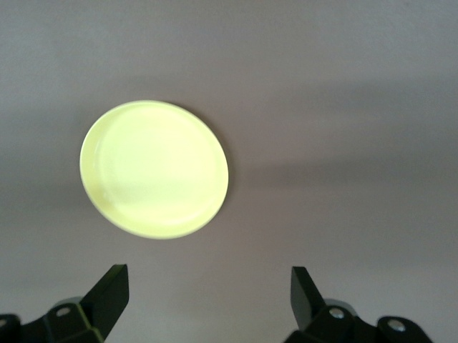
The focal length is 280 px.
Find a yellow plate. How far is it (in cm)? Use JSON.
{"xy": [153, 164], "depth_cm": 35.7}
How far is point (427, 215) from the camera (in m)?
0.387
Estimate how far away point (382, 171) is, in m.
0.362
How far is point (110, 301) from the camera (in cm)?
12.7
